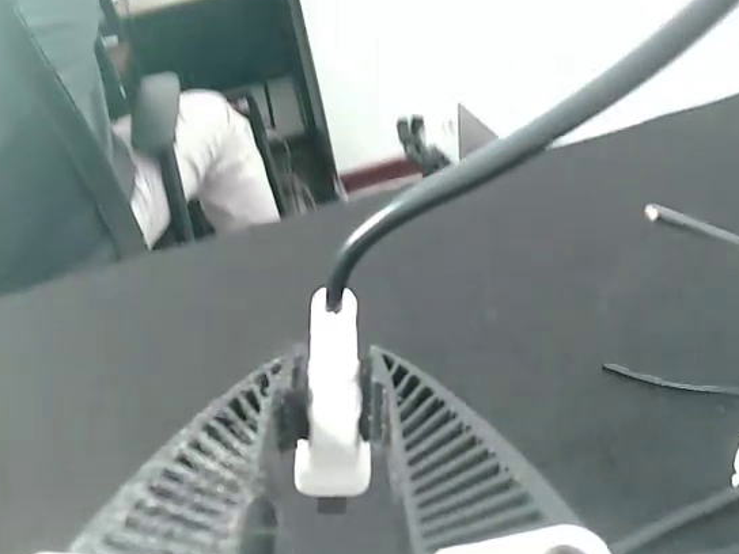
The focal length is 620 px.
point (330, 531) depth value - 26 cm
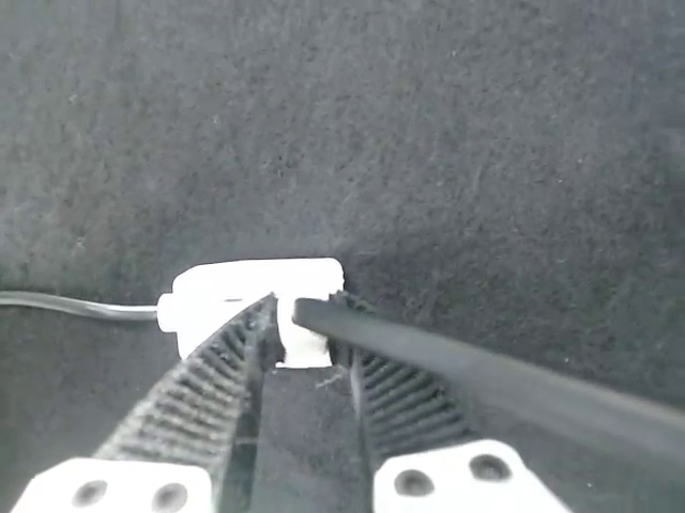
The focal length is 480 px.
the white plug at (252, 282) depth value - 13 cm
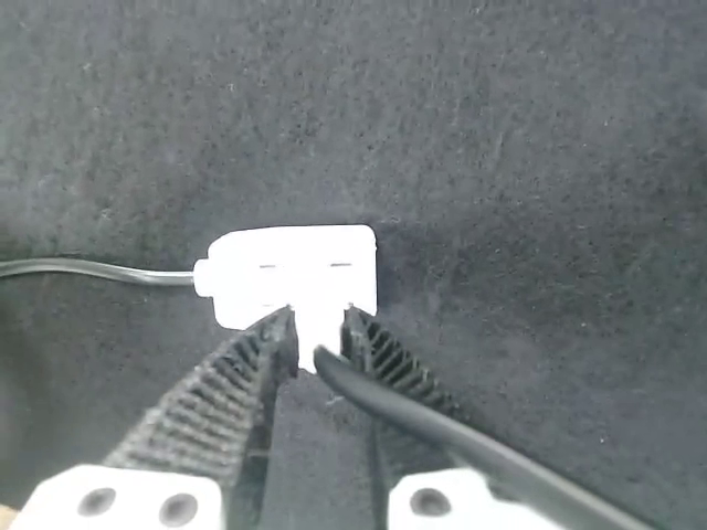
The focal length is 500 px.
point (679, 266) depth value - 15 cm
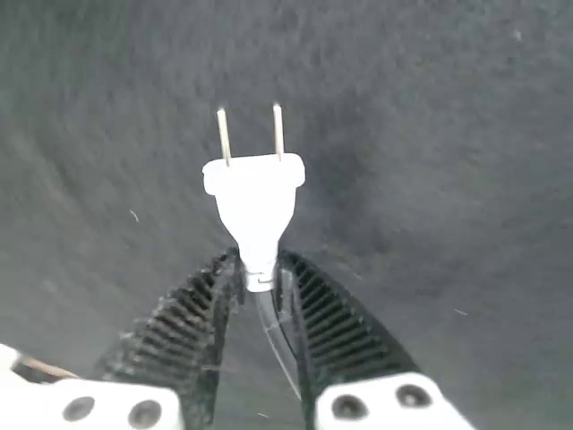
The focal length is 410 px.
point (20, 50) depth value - 13 cm
